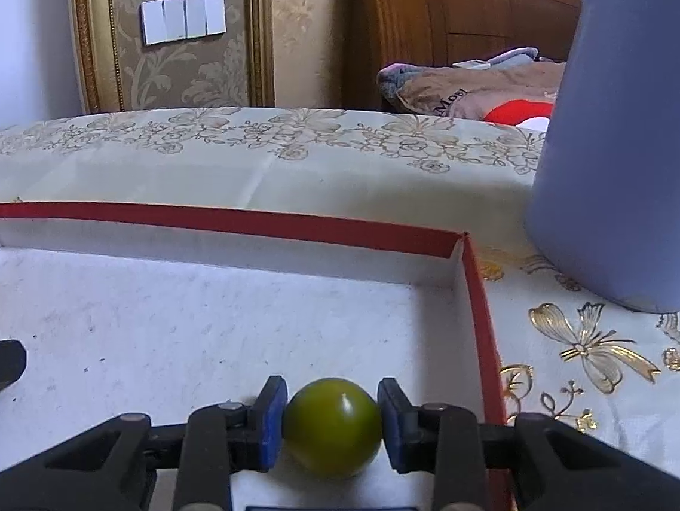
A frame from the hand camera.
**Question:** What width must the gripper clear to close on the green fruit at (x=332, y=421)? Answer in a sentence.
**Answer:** I'd say 2.9 centimetres.

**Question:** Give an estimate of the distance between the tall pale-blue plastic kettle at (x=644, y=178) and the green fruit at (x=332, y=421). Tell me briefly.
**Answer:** Approximately 20.6 centimetres.

